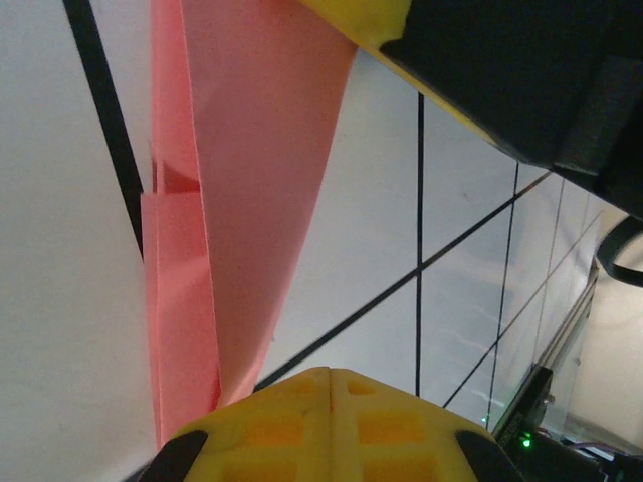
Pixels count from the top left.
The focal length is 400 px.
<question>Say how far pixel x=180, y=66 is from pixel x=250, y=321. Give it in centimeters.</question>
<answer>6.1 cm</answer>
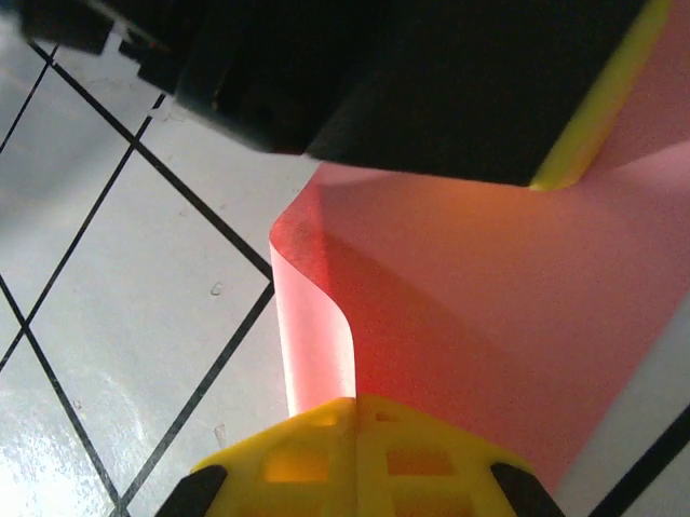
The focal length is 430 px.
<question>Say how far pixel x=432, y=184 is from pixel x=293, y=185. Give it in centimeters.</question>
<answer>4.6 cm</answer>
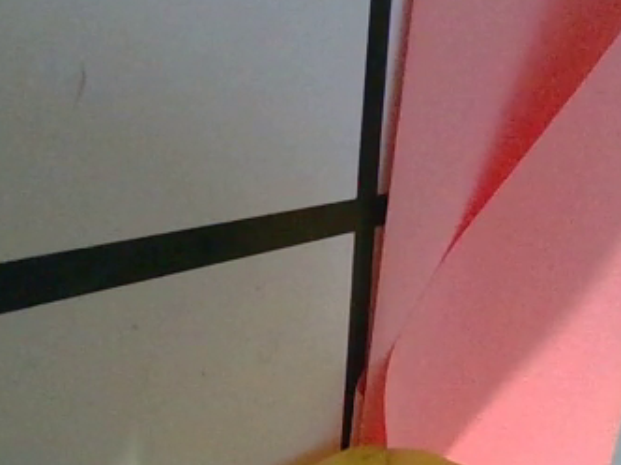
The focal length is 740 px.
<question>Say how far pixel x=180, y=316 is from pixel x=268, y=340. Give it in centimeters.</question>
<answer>1.3 cm</answer>
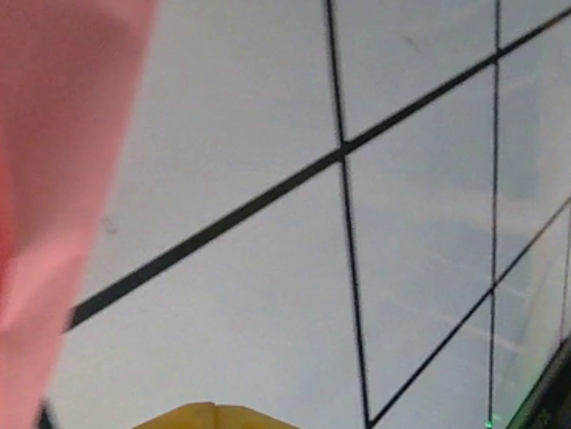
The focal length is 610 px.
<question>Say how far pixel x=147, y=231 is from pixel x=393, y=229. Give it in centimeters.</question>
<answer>10.0 cm</answer>
